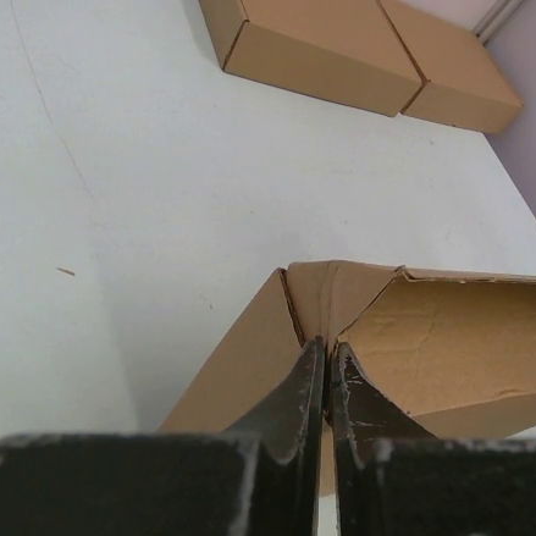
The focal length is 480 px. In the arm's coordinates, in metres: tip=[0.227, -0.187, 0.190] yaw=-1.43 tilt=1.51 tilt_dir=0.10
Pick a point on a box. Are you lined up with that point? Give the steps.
Box: at (487, 336)
Where the gripper would land if lowered straight down: (326, 353)
Gap right in the picture ≈ 0.099 m
Gap up in the picture ≈ 0.044 m
Picture right, in the arm's axes = (cos(yaw), sin(yaw)) = (cos(-1.43), sin(-1.43)) = (0.140, -0.990)
Picture up, in the arm's axes = (-sin(yaw), cos(yaw)) = (0.990, 0.140)
Move = gap right × picture right + gap up × picture up = 0.099 × (0.140, -0.990) + 0.044 × (0.990, 0.140) = (0.057, -0.092) m
Goal = tip + move = (0.227, -0.187) + (0.057, -0.092) = (0.284, -0.279) m
Length of the move = √(0.057² + (-0.092)²) = 0.108 m
Lined up (within 0.02 m)? 0.108 ≥ 0.02, so no
